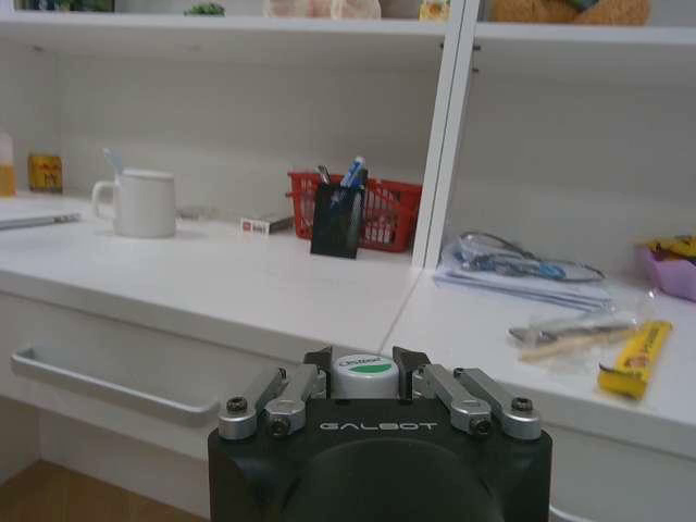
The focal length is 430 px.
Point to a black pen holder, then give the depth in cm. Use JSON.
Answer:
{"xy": [335, 223], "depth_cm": 63.7}

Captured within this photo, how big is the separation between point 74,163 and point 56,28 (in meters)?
0.385

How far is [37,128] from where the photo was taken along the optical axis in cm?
102.1

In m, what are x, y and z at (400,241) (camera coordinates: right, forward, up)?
(0.098, 0.720, 0.038)

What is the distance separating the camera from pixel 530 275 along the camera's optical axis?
23.45 inches

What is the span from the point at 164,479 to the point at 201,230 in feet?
2.423

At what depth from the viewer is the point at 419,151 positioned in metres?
0.844

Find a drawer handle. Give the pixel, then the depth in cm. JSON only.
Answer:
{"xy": [108, 386], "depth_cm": 38.9}

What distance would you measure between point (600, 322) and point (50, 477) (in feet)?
4.541

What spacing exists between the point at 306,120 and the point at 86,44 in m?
0.484

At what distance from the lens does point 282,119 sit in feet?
2.979

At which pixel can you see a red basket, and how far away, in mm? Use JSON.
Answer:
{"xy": [386, 207], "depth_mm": 706}

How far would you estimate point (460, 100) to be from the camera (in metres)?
0.589

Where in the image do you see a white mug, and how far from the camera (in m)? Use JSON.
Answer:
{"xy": [139, 203], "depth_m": 0.627}

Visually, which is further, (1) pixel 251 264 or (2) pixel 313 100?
(2) pixel 313 100

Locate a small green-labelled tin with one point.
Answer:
(363, 376)

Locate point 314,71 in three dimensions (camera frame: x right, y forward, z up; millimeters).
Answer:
(-56, 867, 395)

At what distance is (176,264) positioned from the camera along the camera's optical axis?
514 millimetres

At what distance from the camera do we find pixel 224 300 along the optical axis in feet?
1.345

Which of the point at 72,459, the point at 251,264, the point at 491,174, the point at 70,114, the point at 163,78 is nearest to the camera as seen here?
the point at 251,264

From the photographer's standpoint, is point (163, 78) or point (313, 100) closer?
point (313, 100)

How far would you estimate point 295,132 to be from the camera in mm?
906
